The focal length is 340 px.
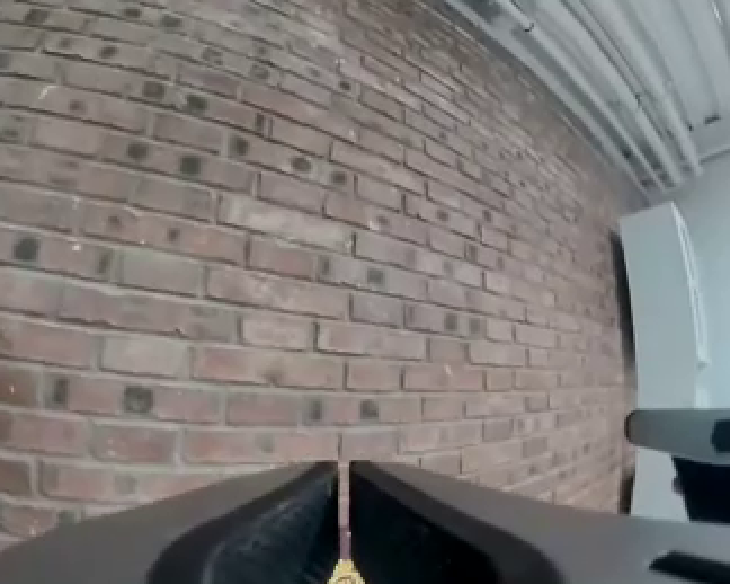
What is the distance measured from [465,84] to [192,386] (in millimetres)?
1097

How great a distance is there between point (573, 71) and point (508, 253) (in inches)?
44.70

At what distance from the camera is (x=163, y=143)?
45.0 cm

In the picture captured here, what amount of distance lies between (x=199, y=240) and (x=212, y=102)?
25.6 centimetres

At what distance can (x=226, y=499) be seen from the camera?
2.92 inches

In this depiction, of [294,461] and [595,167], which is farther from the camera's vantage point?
[595,167]

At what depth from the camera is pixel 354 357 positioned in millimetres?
574

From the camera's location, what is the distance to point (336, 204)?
60.7cm

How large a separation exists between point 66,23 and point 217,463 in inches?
30.81

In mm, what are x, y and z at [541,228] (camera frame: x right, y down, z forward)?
(570, -201, 1024)

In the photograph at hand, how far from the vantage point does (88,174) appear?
15.06 inches

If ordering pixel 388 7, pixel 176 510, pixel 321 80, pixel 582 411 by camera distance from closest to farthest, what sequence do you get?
pixel 176 510 < pixel 321 80 < pixel 388 7 < pixel 582 411

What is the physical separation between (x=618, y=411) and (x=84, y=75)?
6.227 feet

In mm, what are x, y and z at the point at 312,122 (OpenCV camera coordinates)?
(-99, -329, 610)

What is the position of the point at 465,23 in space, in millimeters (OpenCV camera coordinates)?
(403, -1032, 1089)

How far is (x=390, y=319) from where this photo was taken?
2.064 ft

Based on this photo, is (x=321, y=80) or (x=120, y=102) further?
(x=321, y=80)

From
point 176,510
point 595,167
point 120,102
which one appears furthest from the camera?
point 595,167

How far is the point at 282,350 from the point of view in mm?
506

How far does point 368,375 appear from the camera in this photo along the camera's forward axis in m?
0.58

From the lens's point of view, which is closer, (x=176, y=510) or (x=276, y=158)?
(x=176, y=510)

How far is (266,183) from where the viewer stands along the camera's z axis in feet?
1.76

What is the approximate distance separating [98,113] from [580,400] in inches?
55.87
